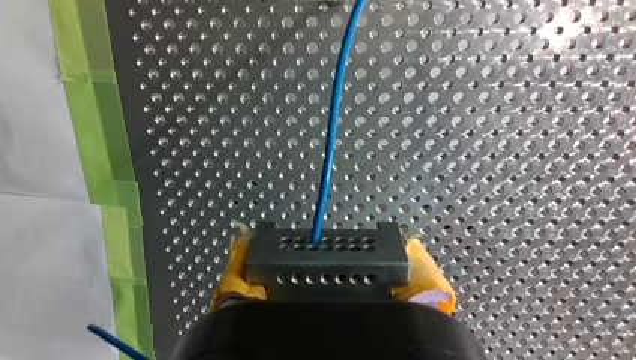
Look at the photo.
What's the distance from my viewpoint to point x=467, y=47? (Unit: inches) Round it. 14 inches
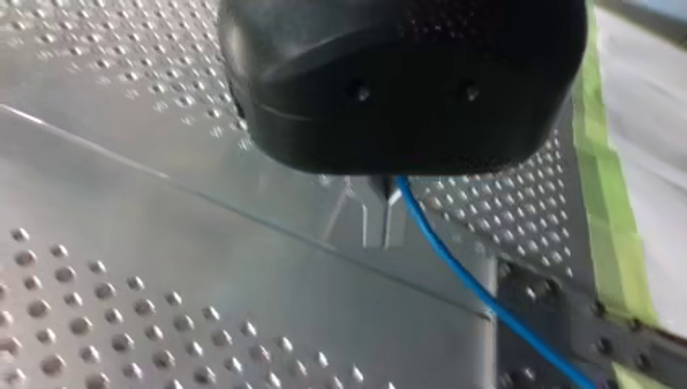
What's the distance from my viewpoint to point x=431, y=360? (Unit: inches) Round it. 11 inches
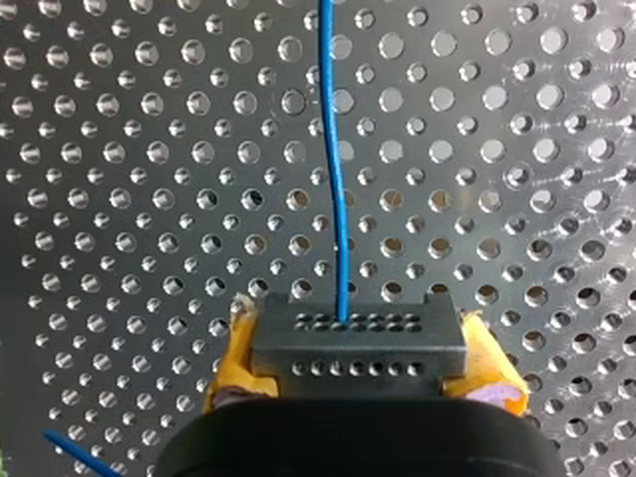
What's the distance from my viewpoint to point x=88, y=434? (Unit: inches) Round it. 12 inches
